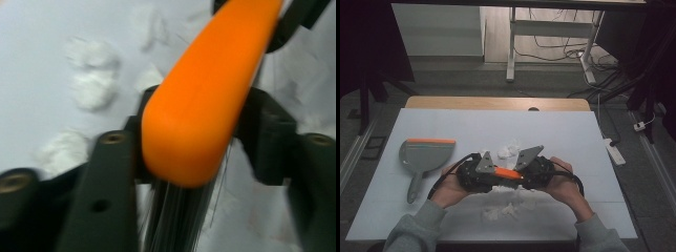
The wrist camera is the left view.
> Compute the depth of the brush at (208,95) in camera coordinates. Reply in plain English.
The camera is separated from the brush at (208,95) by 0.070m.
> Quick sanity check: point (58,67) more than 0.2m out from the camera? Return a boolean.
True
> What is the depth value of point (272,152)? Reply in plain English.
In this image, the depth of point (272,152) is roughly 0.072m.
